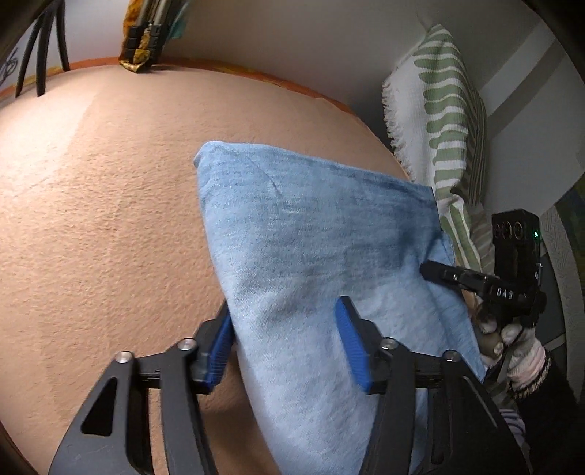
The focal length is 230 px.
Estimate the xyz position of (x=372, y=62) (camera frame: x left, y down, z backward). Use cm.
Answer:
(-20.4, -44.7, -39.6)

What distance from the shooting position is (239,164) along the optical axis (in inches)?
5.45

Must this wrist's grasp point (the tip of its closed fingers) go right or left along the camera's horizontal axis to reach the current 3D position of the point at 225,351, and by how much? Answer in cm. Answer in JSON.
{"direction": "left", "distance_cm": 2.7}

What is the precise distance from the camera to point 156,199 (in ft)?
0.43

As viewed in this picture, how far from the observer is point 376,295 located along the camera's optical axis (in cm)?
15.2

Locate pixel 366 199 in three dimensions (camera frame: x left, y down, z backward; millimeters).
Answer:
(-62, -35, -175)

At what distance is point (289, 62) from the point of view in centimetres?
36.8

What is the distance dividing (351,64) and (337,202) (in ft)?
1.57

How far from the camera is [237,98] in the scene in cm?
25.0

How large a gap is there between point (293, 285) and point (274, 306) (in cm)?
1.7

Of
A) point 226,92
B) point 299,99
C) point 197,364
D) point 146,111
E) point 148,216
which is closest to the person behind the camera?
point 197,364

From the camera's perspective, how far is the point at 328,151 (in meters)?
0.28

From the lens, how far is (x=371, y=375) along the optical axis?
64 mm

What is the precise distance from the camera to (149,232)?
11.9 centimetres

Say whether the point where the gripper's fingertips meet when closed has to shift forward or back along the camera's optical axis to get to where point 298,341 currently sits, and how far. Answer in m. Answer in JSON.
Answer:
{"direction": "back", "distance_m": 0.025}

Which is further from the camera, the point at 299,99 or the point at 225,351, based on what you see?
the point at 299,99

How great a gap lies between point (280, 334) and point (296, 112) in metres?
0.32

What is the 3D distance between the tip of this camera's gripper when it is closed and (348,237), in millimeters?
62

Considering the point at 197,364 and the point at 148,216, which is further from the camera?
the point at 148,216

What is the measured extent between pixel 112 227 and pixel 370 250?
0.18 metres

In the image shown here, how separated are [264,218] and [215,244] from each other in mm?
32

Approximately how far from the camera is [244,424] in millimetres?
87

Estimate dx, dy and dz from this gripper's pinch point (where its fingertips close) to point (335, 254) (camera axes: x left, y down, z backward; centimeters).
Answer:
(-3.0, -2.7, -1.5)

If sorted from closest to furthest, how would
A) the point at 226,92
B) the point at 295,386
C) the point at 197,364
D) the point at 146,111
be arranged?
1. the point at 197,364
2. the point at 295,386
3. the point at 146,111
4. the point at 226,92

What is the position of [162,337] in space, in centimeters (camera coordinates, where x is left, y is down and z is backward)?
(6.6, 4.9, -9.5)
